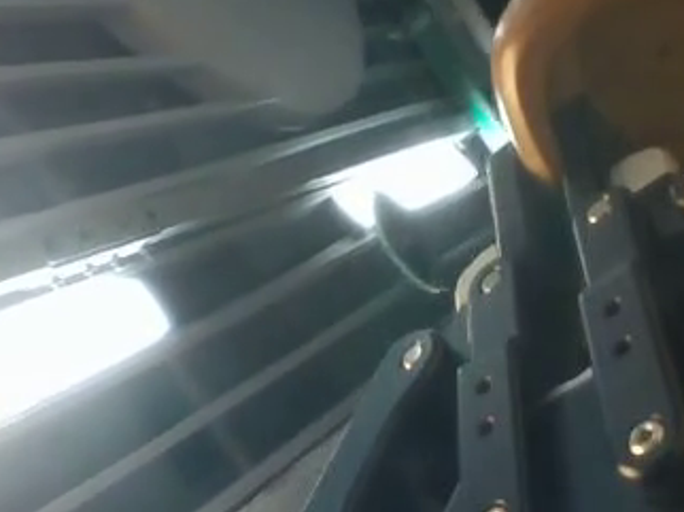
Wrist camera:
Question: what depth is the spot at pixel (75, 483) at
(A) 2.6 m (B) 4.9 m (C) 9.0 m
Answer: (A) 2.6 m

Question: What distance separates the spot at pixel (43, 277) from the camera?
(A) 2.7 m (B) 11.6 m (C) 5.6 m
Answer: (A) 2.7 m

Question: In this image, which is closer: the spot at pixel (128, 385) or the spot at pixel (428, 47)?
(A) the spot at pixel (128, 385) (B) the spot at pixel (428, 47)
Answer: (A) the spot at pixel (128, 385)

